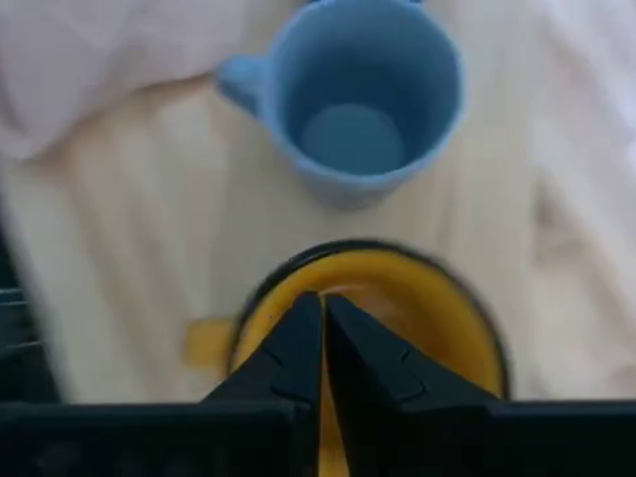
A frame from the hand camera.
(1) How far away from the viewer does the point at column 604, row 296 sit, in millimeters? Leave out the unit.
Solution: 413
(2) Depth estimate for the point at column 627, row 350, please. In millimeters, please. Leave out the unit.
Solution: 407
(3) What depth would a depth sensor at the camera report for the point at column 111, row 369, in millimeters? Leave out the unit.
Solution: 396
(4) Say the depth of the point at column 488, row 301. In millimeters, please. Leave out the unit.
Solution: 409
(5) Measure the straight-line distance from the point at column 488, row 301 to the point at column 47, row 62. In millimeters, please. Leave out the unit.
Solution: 466
